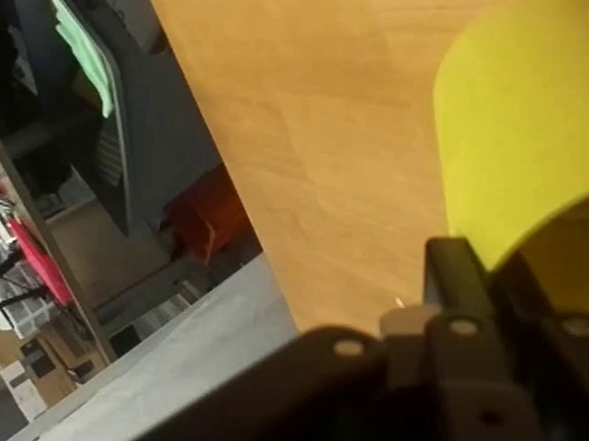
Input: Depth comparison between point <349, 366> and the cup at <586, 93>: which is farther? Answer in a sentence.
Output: The cup at <586, 93> is the farther one.
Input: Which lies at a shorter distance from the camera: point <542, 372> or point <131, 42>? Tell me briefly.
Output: Looks like point <542, 372>.
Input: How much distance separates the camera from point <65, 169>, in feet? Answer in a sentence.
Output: Point <65, 169> sits about 12.1 feet away.
